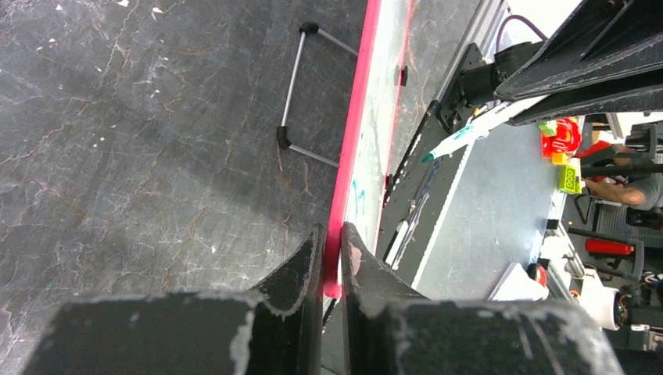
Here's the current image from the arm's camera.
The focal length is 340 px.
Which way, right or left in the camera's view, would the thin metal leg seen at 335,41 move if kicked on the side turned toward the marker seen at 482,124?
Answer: Left
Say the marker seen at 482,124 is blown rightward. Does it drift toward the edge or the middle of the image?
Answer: The edge
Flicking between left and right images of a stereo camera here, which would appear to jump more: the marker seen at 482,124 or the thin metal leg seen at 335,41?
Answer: The marker
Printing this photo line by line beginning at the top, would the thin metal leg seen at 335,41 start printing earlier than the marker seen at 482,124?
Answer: Yes
